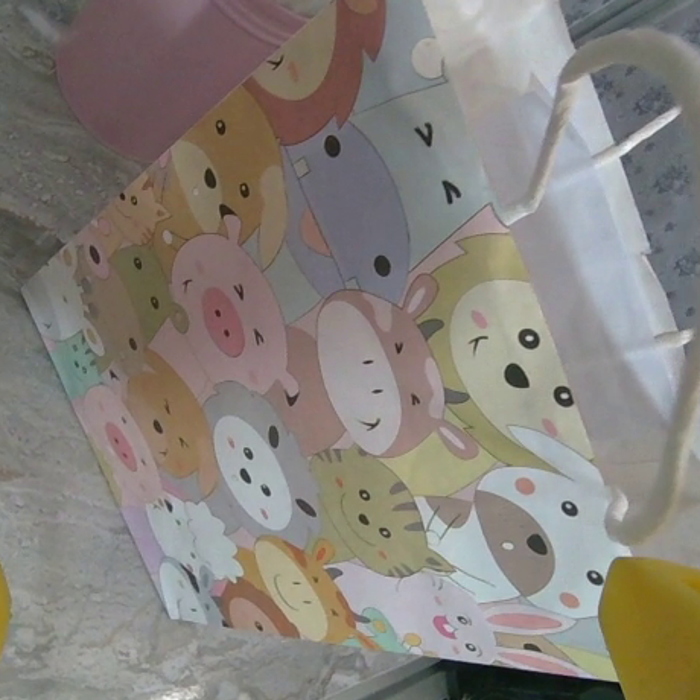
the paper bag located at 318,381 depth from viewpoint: 7.9 in
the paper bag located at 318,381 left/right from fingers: 0.2 in to the right
